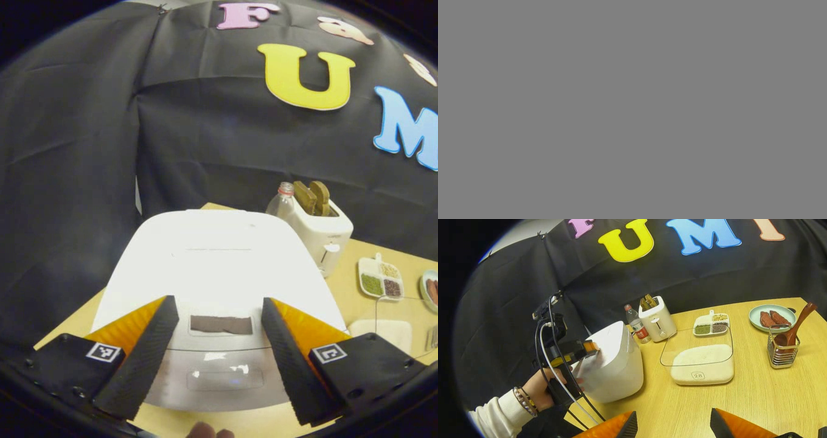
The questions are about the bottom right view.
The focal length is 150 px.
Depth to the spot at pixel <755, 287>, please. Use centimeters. 57.2
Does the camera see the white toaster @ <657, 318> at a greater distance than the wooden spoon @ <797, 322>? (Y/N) Y
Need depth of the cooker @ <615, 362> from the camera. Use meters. 0.381
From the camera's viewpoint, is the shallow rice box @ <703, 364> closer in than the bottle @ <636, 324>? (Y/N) Y
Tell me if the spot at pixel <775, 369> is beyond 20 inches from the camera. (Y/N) N
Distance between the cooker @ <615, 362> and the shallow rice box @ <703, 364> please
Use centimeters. 22.1
